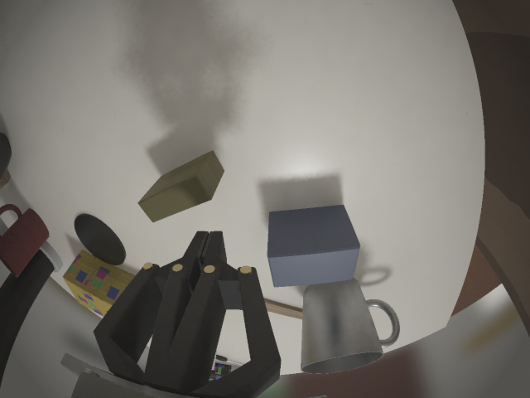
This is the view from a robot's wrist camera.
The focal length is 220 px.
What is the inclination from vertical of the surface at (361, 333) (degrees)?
4 degrees
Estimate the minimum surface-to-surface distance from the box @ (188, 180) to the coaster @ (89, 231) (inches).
4 in
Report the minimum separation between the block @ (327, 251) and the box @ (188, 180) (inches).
2 in
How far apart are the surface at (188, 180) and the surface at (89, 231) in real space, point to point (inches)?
8 in
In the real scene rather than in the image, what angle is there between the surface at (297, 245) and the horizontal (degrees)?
90 degrees
